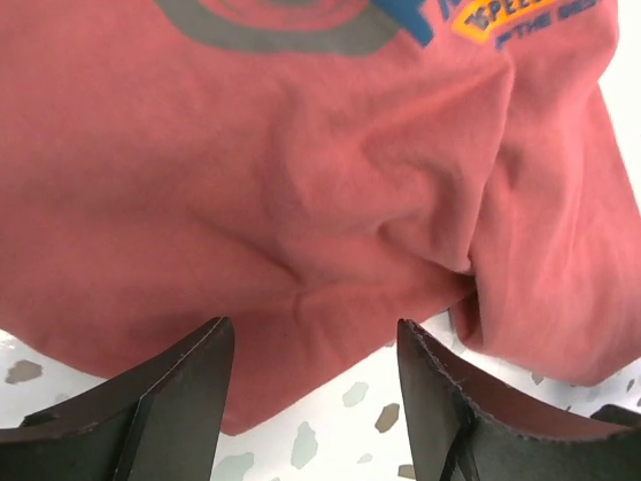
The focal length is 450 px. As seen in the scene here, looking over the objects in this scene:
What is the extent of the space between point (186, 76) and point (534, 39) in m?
0.12

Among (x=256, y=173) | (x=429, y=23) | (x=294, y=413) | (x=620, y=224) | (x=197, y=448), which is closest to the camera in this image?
(x=197, y=448)

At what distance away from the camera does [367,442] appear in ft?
0.69

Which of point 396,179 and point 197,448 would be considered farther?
point 396,179

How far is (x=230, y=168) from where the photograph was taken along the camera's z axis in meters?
0.16

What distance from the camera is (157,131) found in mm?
155

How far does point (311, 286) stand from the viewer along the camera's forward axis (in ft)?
0.60

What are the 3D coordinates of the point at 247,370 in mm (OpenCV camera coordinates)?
(-29, 51, 177)

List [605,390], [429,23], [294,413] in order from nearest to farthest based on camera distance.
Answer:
1. [429,23]
2. [294,413]
3. [605,390]

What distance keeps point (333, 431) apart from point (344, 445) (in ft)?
0.04

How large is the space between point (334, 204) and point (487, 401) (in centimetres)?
9.2

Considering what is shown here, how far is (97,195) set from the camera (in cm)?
15.0

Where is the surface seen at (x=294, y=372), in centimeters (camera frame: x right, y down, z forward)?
(-1.1, 5.5, 18.5)

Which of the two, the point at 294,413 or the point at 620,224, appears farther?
the point at 620,224

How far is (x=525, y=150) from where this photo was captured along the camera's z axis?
166 millimetres

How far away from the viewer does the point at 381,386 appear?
210 mm

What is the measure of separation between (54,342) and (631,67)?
32.0cm

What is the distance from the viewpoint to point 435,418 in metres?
0.09

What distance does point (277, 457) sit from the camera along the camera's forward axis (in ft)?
0.63

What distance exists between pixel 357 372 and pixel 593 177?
0.15m

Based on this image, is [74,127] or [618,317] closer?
[74,127]

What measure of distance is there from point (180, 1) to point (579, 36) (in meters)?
0.14

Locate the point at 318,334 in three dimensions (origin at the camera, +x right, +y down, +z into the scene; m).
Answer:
(-0.001, 0.039, 0.185)
